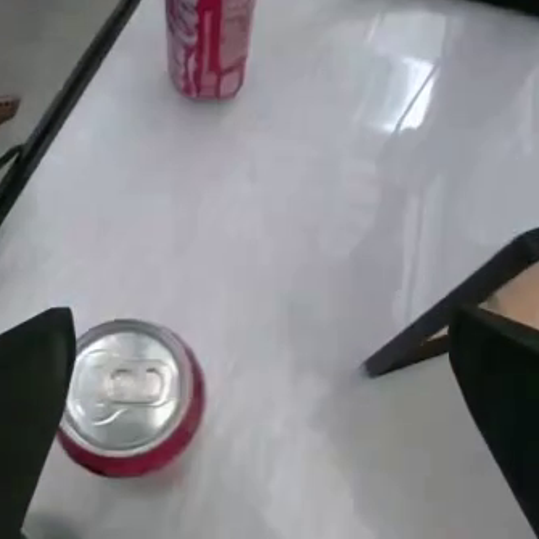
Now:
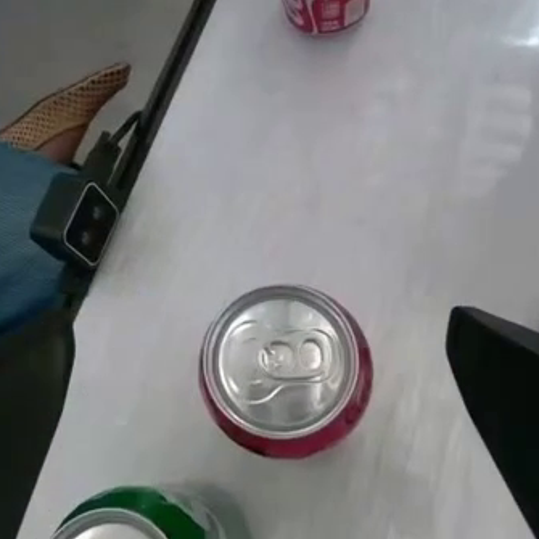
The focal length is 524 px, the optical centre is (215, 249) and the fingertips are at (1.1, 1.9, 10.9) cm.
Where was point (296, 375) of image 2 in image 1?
[136, 399]
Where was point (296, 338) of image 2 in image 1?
[139, 367]
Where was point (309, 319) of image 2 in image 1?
[153, 351]
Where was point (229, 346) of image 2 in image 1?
[79, 372]
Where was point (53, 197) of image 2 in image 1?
out of view
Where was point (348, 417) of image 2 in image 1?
[180, 440]
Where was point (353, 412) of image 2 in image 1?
[184, 436]
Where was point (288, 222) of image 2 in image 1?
[151, 264]
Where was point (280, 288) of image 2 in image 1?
[132, 322]
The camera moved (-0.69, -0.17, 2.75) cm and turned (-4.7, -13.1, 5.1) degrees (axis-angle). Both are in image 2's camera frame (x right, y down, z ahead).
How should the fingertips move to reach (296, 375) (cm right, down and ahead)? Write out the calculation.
In image 1: (136, 399)
Lens distortion: small
Without the rotation = (136, 399) rotated by (4.7, 13.1, -5.1) degrees = (268, 354)
Disparity in x = 268 − 296 = -28 px
Pixels from centre = 268 − 215 = 53 px
Depth = (focal length × move right − pixels from centre × move ahead) ÷ disparity = (524 × (-0.69) − 53 × 2.75) ÷ (-28) = (-361.56 − 145.75) ÷ (-28) = -507.31 ÷ (-28) = 18.1 cm
Right of the camera = (x − centre x) × depth ÷ focal length = (296 − 215) × 18.1 ÷ 524 = 2.8 cm
Down from the camera = (y − centre y) × depth ÷ focal length = (375 − 249) × 18.1 ÷ 524 = 4.4 cm
From the fingertips = (right, down, depth) − fingertips = (2.8, 4.4, 18.1) − (1.1, 1.9, 10.9) = (1.7, 2.5, 7.2) cm
Between the fingers? no
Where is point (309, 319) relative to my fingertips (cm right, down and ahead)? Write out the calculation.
In image 1: (153, 351)
Lens distortion: small
Without the rotation = (153, 351) rotated by (4.7, 13.1, -5.1) degrees = (281, 307)
Disparity in x = 281 − 309 = -28 px
Pixels from centre = 281 − 215 = 66 px
Depth = (focal length × move right − pixels from centre × move ahead) ÷ disparity = (524 × (-0.69) − 66 × 2.75) ÷ (-28) = (-361.56 − 181.5) ÷ (-28) = -543.06 ÷ (-28) = 19.4 cm
Right of the camera = (x − centre x) × depth ÷ focal length = (309 − 215) × 19.4 ÷ 524 = 3.5 cm
Down from the camera = (y − centre y) × depth ÷ focal length = (319 − 249) × 19.4 ÷ 524 = 2.6 cm
From the fingertips = (right, down, depth) − fingertips = (3.5, 2.6, 19.4) − (1.1, 1.9, 10.9) = (2.4, 0.7, 8.5) cm
Between the fingers? no
